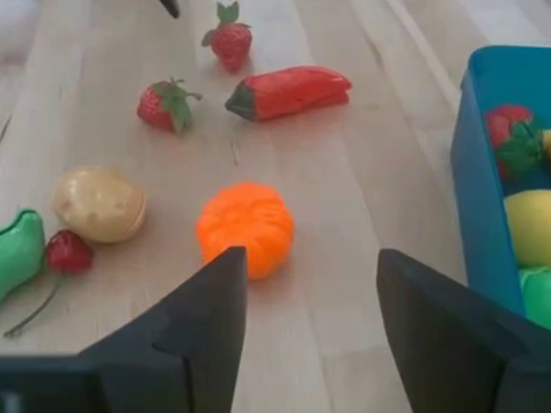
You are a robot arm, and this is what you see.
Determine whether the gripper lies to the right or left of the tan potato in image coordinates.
right
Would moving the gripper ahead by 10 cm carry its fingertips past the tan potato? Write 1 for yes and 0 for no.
0
